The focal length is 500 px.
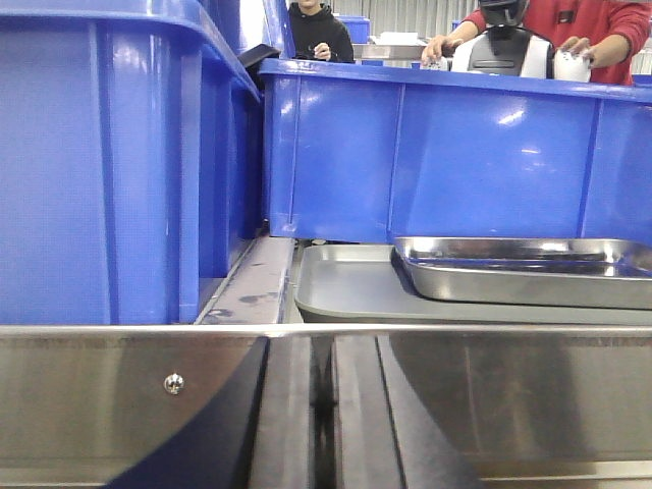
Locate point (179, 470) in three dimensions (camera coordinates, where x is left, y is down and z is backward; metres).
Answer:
(0.018, 0.033, -0.067)

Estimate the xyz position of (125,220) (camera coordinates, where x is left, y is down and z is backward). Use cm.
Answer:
(8.6, -0.1, -23.2)

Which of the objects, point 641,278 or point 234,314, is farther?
point 641,278

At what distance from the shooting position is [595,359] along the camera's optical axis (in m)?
0.242

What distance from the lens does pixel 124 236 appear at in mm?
234

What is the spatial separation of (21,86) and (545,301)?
1.115 feet

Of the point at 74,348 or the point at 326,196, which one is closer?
the point at 74,348

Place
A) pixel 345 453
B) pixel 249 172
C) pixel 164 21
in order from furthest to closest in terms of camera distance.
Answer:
1. pixel 249 172
2. pixel 164 21
3. pixel 345 453

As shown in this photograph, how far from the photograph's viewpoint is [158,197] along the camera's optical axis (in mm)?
233

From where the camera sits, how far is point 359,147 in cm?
49.9

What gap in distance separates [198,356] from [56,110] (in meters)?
0.124

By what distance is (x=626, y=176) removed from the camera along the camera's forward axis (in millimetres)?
530

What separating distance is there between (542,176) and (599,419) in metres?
0.328

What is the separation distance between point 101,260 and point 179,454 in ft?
0.592

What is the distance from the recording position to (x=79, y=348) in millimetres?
226

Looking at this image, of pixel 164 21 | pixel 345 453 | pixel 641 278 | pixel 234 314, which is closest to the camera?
pixel 345 453

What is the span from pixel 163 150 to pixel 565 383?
21.8cm

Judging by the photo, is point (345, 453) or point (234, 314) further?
point (234, 314)

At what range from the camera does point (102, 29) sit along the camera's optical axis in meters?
0.215

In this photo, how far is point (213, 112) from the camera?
1.002 feet

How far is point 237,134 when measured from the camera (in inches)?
15.71

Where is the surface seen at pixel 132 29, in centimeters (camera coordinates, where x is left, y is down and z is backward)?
(7.7, -8.3, -21.6)
